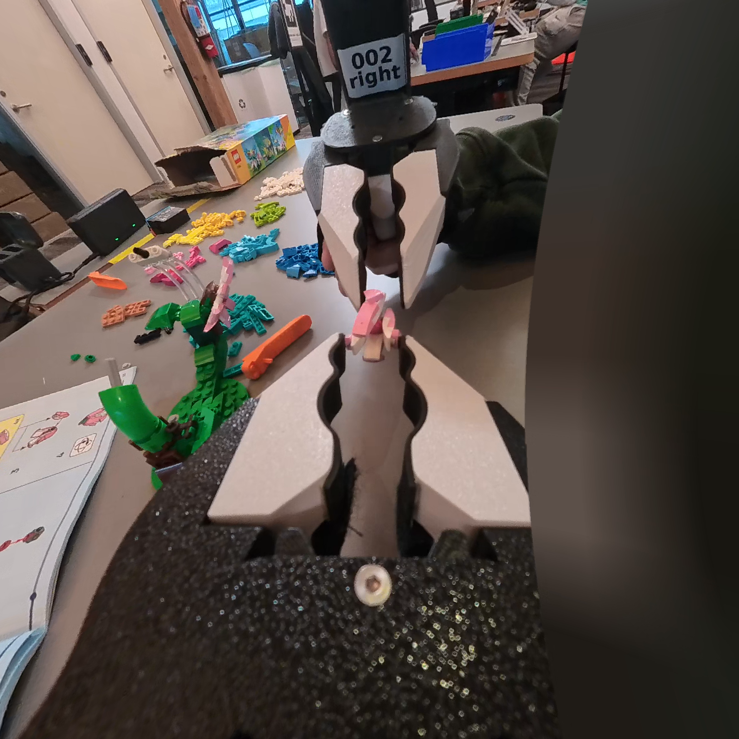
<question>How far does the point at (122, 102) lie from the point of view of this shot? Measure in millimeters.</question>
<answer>~3329 millimeters</answer>
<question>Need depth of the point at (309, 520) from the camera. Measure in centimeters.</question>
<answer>~7.0 centimeters</answer>
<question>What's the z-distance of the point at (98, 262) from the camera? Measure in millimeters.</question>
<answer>~484 millimeters</answer>
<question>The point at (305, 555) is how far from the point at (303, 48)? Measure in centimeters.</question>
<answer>~235.0 centimeters</answer>
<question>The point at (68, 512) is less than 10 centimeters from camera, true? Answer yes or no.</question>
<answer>no</answer>
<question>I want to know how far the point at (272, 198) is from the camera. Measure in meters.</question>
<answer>~0.535 meters</answer>
